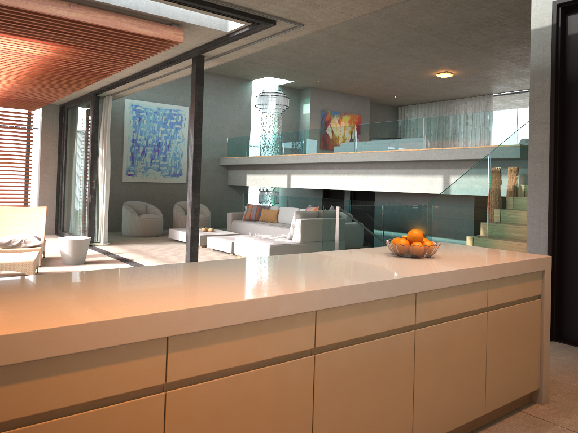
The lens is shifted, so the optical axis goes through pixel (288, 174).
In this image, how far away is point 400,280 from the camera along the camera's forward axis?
2.21 m

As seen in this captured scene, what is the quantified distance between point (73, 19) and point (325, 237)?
182 inches

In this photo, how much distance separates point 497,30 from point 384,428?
8862mm

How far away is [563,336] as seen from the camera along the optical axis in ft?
14.3

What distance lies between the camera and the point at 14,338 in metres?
1.28

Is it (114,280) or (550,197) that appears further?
(550,197)

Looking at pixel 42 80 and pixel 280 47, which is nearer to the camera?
pixel 42 80

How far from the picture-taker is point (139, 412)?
4.92 feet

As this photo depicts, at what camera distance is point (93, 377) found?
4.64ft

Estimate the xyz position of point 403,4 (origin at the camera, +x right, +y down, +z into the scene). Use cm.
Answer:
(188, -280, 818)

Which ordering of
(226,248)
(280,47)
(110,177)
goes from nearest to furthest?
(226,248) < (280,47) < (110,177)

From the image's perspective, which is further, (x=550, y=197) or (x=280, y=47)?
(x=280, y=47)

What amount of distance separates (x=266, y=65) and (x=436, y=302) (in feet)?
36.0

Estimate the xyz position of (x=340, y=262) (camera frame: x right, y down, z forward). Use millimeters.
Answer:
(269, 457, 2596)

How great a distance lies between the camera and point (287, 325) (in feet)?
6.04

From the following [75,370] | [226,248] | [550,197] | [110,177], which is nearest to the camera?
[75,370]

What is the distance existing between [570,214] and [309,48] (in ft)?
25.0

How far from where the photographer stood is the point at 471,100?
16273mm

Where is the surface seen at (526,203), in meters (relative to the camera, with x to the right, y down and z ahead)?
(3.23, 0.39, 6.78)

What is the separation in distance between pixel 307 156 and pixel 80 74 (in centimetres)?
526

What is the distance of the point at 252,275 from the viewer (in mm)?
2149

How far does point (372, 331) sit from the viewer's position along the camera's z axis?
2125 millimetres

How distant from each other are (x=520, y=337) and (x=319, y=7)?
322cm
